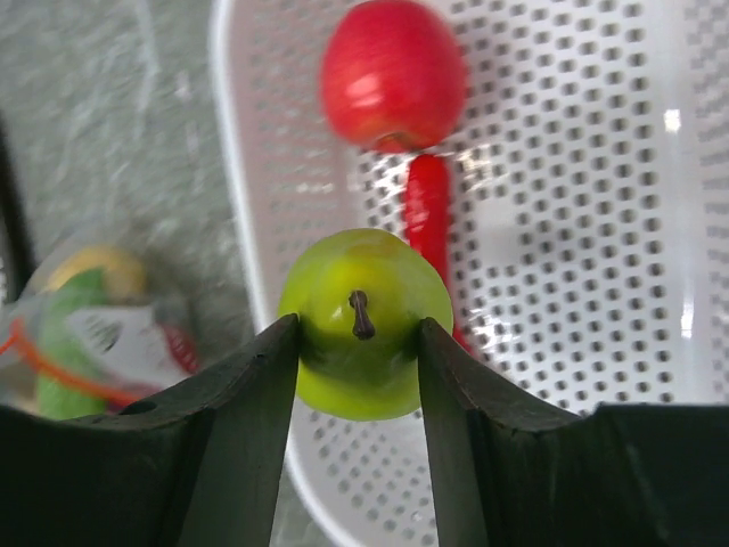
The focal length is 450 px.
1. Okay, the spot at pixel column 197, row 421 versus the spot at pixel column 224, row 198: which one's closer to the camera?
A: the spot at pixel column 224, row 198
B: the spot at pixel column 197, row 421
B
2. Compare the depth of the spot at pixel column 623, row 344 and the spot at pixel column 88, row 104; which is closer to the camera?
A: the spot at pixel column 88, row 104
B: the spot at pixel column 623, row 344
B
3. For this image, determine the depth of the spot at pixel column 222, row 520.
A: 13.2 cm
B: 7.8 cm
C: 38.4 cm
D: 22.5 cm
B
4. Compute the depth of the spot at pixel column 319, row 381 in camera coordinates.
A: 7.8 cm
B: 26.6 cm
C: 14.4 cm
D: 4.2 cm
C
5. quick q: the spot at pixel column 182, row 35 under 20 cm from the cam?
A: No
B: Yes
A
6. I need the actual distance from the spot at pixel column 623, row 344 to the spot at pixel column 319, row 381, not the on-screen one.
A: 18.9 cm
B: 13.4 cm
A
